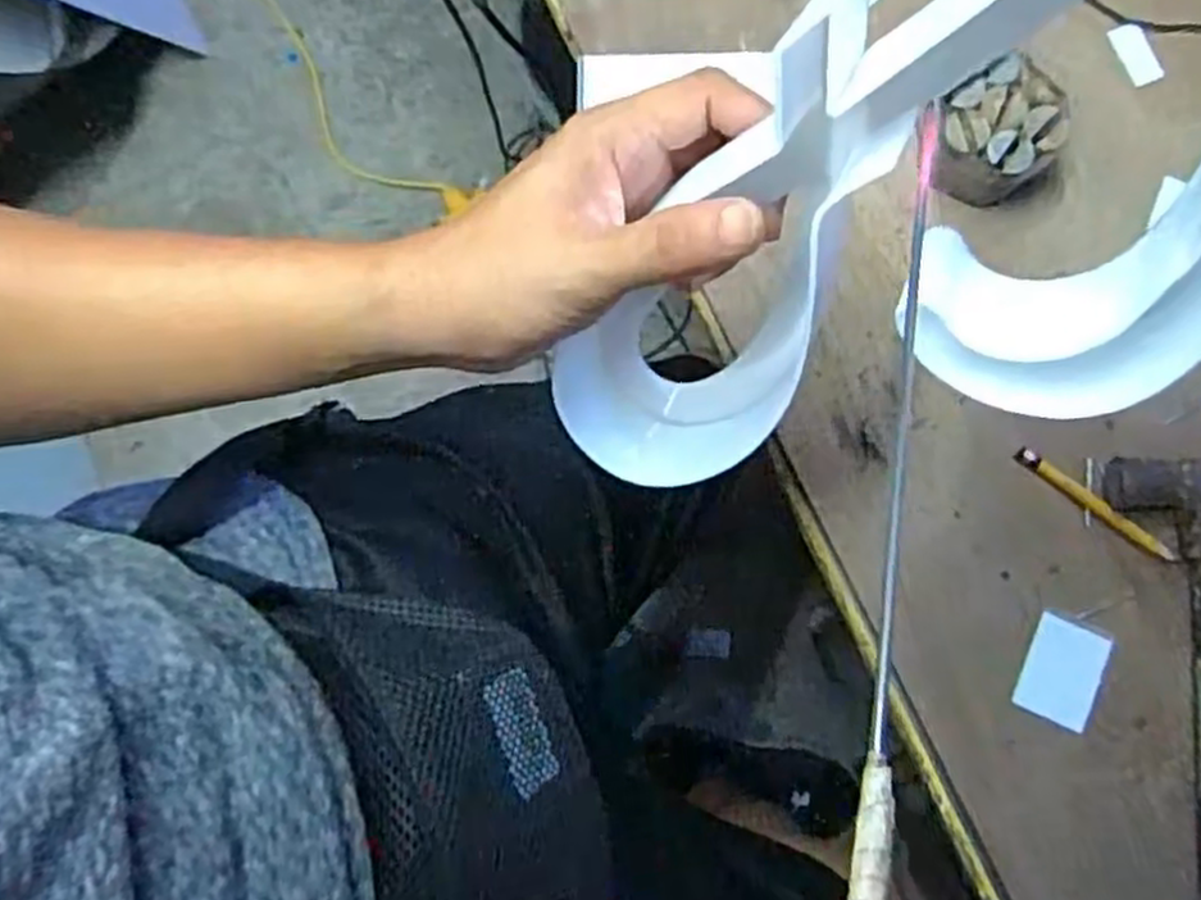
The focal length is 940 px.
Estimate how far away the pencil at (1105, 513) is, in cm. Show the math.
Edges: (1019, 450), (1172, 563)
Actual size across the view ≈ 10.2 cm
Apparent size = √((1172 - 1019)² + (563 - 450)²) = 190 px
Distance = focal length × actual size / apparent size = 940 × 10.2 / 190 = 50.5 cm
